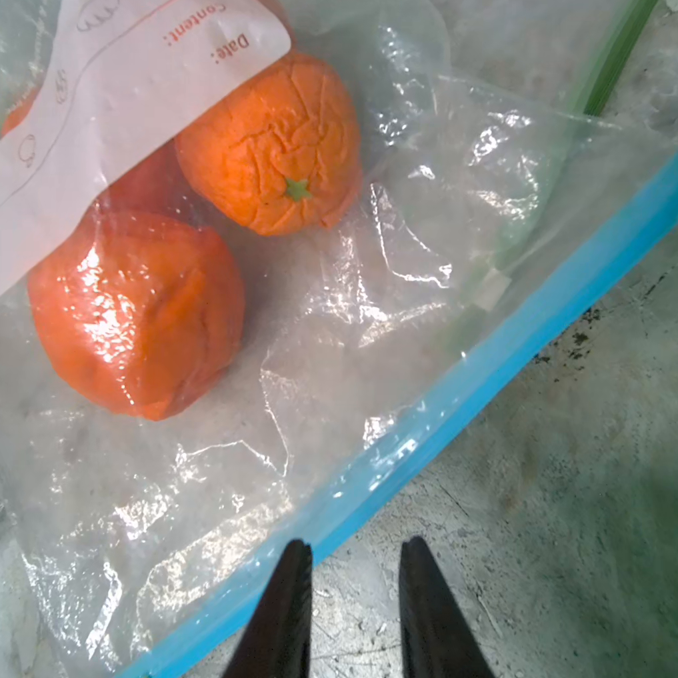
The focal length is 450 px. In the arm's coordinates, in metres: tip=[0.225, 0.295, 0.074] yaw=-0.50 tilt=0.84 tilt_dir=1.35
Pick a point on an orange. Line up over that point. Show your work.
Orange: pixel (268, 153)
Spot straight below the gripper: (404, 528)
Error right in the image ≈ -0.031 m
Error up in the image ≈ 0.111 m
Image right, in the arm's axes = (cos(yaw), sin(yaw)) = (cos(-0.50), sin(-0.50)) = (0.878, -0.479)
Image up, in the arm's axes = (-sin(yaw), cos(yaw)) = (0.479, 0.878)
Move = error right × image right + error up × image up = -0.031 × (0.878, -0.479) + 0.111 × (0.479, 0.878) = (0.026, 0.112) m
New position = tip + move = (0.225, 0.295) + (0.026, 0.112) = (0.251, 0.407) m
Length of the move = √(0.026² + 0.112²) = 0.115 m
Lined up to begin with (within 0.02 m)? 0.115 ≥ 0.02, so no
